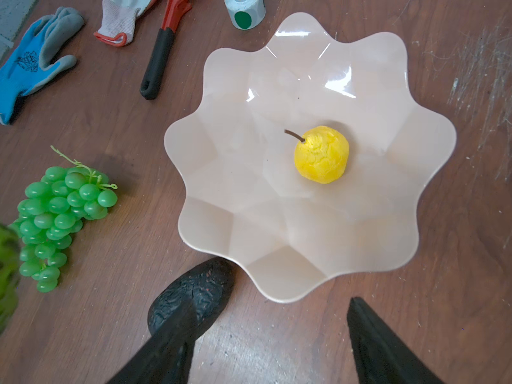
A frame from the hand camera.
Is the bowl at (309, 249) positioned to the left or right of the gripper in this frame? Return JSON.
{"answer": "right"}
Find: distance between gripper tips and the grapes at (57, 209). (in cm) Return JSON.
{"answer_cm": 29.2}
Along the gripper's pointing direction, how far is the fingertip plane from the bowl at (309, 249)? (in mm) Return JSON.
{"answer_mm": 94}
